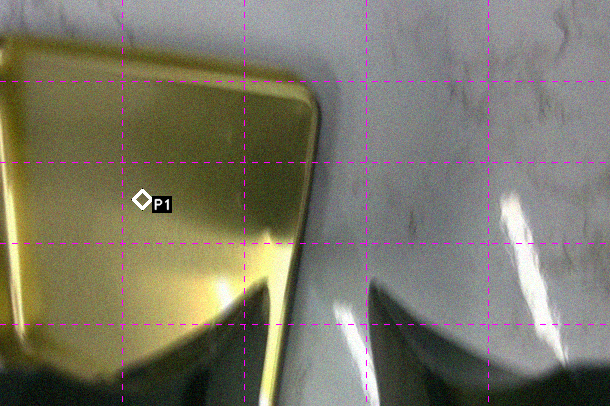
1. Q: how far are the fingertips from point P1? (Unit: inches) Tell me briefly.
Point P1 sits 3.8 inches from the gripper's fingertips.
